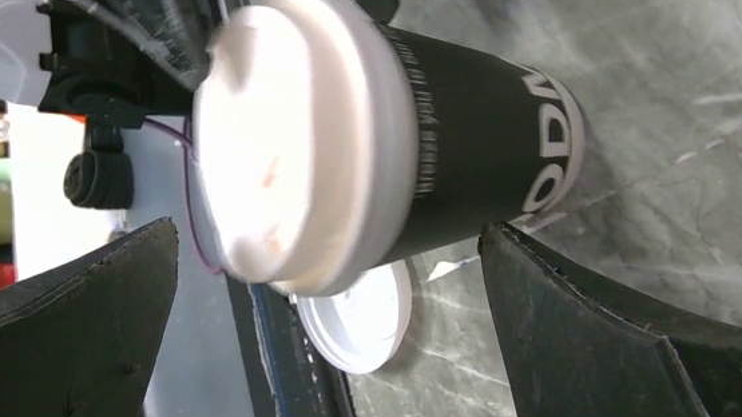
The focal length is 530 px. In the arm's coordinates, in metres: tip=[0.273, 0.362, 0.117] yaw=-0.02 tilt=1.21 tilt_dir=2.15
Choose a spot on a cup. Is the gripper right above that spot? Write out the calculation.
Cup: pixel (361, 143)
Going straight down, the gripper lands at: (330, 229)
Error right in the picture ≈ 0.029 m
Error up in the picture ≈ 0.024 m
Picture right, in the arm's axes = (cos(yaw), sin(yaw)) = (cos(-0.02), sin(-0.02)) = (1.000, -0.020)
Picture up, in the arm's axes = (-sin(yaw), cos(yaw)) = (0.020, 1.000)
Move = error right * picture right + error up * picture up = 0.029 * (1.000, -0.020) + 0.024 * (0.020, 1.000) = (0.029, 0.023) m
Goal = tip + move = (0.273, 0.362) + (0.029, 0.023) = (0.302, 0.385) m
Length of the move = sqrt(0.029^2 + 0.023^2) = 0.037 m
Lined up (within 0.02 m)? 0.037 >= 0.02, so no
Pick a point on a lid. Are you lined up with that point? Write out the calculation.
Lid: pixel (356, 328)
Going straight down, the gripper lands at: (330, 229)
Error right in the picture ≈ -0.129 m, ignoring height (the point only appears right of the landing spot because of the viewpoint)
Error up in the picture ≈ -0.077 m
Picture right, in the arm's axes = (cos(yaw), sin(yaw)) = (cos(-0.02), sin(-0.02)) = (1.000, -0.020)
Picture up, in the arm's axes = (-sin(yaw), cos(yaw)) = (0.020, 1.000)
Move = error right * picture right + error up * picture up = -0.129 * (1.000, -0.020) + (-0.077) * (0.020, 1.000) = (-0.131, -0.074) m
Goal = tip + move = (0.273, 0.362) + (-0.131, -0.074) = (0.142, 0.288) m
Length of the move = sqrt((-0.131)^2 + (-0.074)^2) = 0.150 m
Lined up (within 0.02 m)? 0.150 >= 0.02, so no
